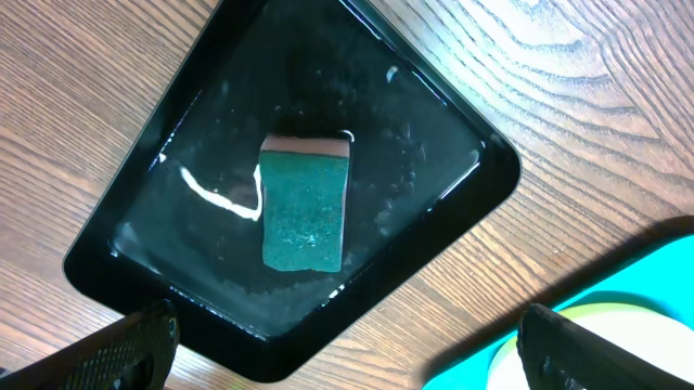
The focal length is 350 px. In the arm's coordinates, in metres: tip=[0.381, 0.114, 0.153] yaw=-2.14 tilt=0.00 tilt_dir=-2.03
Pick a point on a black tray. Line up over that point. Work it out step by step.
Black tray: at (301, 66)
Spot straight below the gripper: (346, 155)
Gap right in the image ≈ -0.028 m
Gap up in the image ≈ 0.049 m
Image right, in the arm's axes = (cos(yaw), sin(yaw)) = (cos(-2.14), sin(-2.14)) = (-0.539, -0.842)
Image up, in the arm's axes = (-sin(yaw), cos(yaw)) = (0.842, -0.539)
Move = gap right × image right + gap up × image up = -0.028 × (-0.539, -0.842) + 0.049 × (0.842, -0.539) = (0.056, -0.003) m
Target = tip + move = (0.381, 0.114) + (0.056, -0.003) = (0.437, 0.111) m
Distance to move = √(0.056² + (-0.003)²) = 0.056 m
Lined up before moving (within 0.02 m)? 0.056 ≥ 0.02, so no
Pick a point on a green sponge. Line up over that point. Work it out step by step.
Green sponge: at (305, 163)
Spot straight below the gripper: (346, 155)
Gap right in the image ≈ -0.025 m
Gap up in the image ≈ -0.004 m
Image right, in the arm's axes = (cos(yaw), sin(yaw)) = (cos(-2.14), sin(-2.14)) = (-0.539, -0.842)
Image up, in the arm's axes = (-sin(yaw), cos(yaw)) = (0.842, -0.539)
Move = gap right × image right + gap up × image up = -0.025 × (-0.539, -0.842) + (-0.004) × (0.842, -0.539) = (0.010, 0.023) m
Target = tip + move = (0.381, 0.114) + (0.010, 0.023) = (0.391, 0.137) m
Distance to move = √(0.010² + 0.023²) = 0.025 m
Lined up before moving (within 0.02 m)? 0.025 ≥ 0.02, so no
